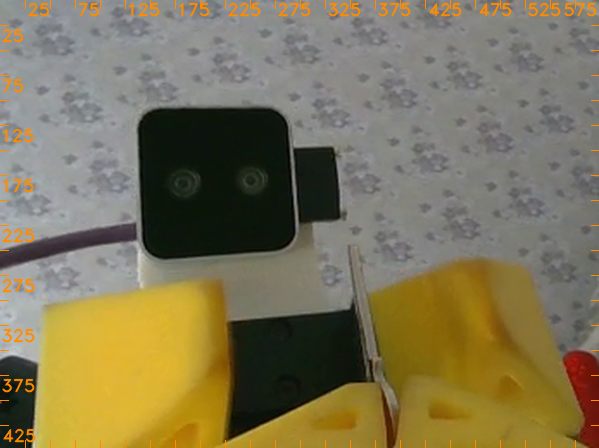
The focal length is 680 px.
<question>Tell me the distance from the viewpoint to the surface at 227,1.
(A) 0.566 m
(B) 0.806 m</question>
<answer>B</answer>
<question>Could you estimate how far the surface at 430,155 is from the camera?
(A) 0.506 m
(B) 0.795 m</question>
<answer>B</answer>
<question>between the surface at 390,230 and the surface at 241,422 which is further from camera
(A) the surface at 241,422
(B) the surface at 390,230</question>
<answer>B</answer>
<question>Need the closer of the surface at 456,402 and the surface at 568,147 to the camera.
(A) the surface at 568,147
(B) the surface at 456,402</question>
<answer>B</answer>
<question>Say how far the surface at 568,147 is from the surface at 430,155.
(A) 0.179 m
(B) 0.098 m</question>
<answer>A</answer>
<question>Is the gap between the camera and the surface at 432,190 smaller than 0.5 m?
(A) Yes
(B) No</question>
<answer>B</answer>
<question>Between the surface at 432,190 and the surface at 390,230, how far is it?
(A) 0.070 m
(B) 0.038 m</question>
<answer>A</answer>
